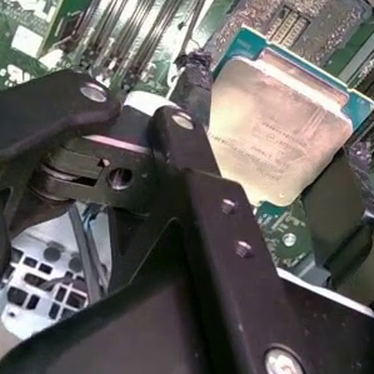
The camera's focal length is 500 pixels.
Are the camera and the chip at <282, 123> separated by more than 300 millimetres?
No.
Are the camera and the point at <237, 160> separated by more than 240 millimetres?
No.
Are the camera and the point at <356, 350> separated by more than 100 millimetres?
No.
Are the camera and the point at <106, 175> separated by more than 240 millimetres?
No.
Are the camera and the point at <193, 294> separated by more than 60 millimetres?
Yes.
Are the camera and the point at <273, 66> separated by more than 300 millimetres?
No.
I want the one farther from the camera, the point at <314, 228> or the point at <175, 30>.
The point at <175, 30>.
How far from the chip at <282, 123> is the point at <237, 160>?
Close to 19 millimetres.
